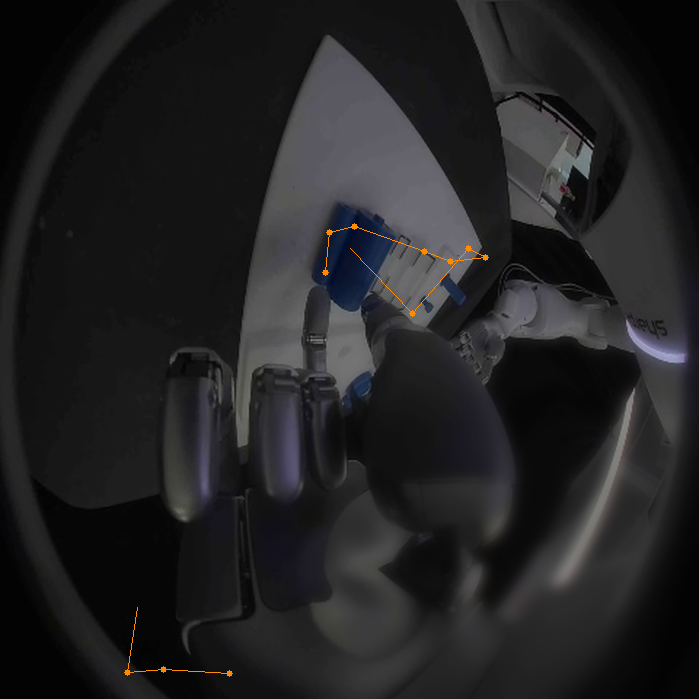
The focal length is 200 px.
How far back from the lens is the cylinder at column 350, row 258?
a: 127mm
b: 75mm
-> a
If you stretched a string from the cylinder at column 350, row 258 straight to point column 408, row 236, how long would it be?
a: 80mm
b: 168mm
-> a
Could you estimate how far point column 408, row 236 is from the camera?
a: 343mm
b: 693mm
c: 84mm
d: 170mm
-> d
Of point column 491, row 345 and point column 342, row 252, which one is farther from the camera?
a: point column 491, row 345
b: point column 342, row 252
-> a
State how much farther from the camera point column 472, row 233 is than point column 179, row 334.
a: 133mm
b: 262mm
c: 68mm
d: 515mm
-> a
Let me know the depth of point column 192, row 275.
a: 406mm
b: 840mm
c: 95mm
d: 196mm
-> c
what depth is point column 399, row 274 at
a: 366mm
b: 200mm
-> b
